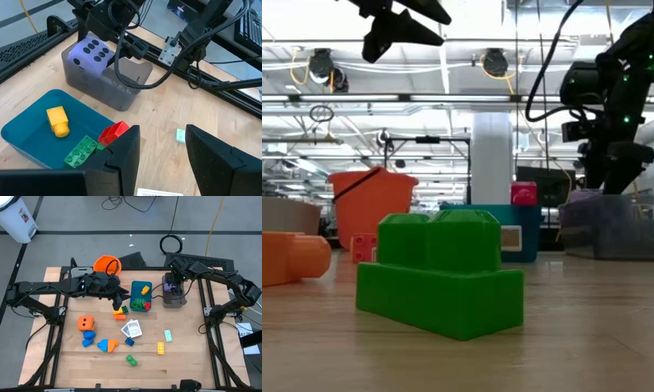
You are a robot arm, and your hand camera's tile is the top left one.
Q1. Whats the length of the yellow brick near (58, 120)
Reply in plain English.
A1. close to 6.2 cm

